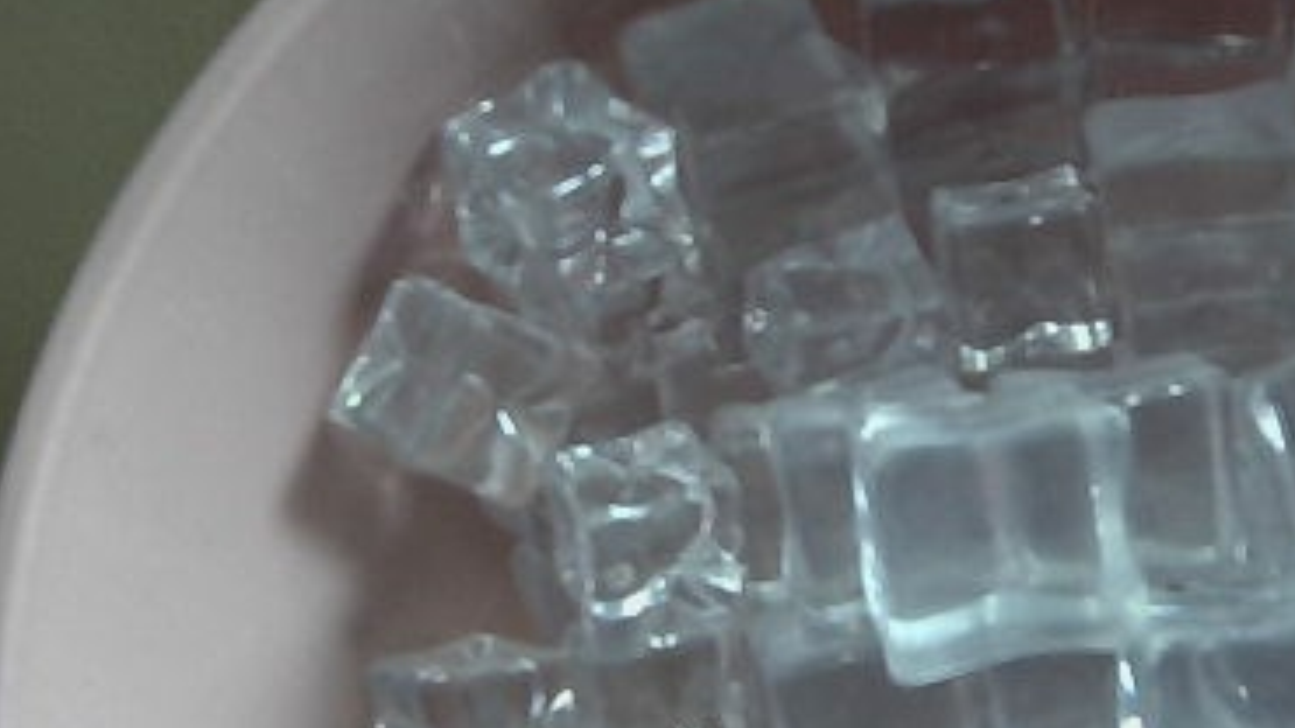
The ice near column 456, row 386 measures 23 millimeters across.
The ice near column 456, row 386 lies at roughly 173 millimeters from the camera.
